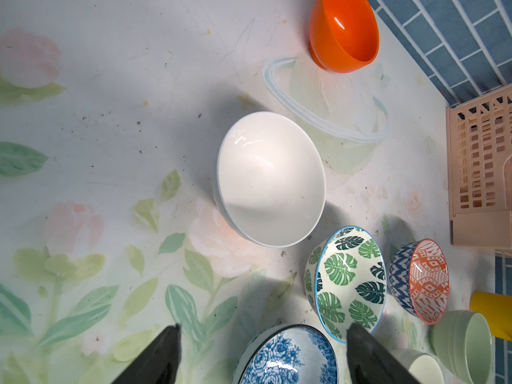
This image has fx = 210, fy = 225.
sideways move needed to align with the blue floral bowl at pixel (290, 355)?
a. 3.1 cm to the left b. 3.1 cm to the right
b.
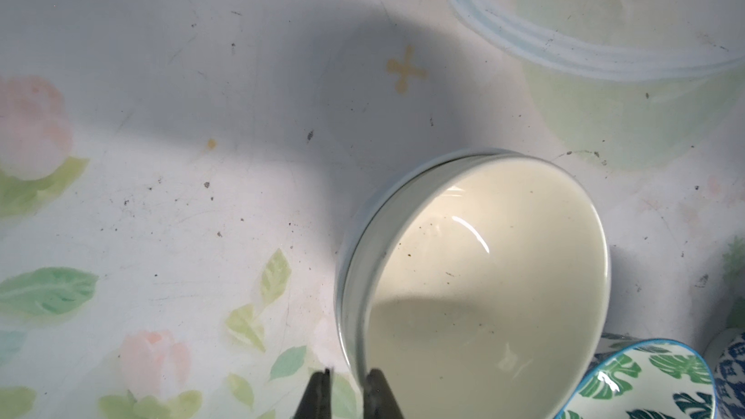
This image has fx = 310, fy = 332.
sideways move needed to align with the plain cream bowl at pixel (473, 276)?
a. 6.4 cm to the right b. 6.4 cm to the left
a.
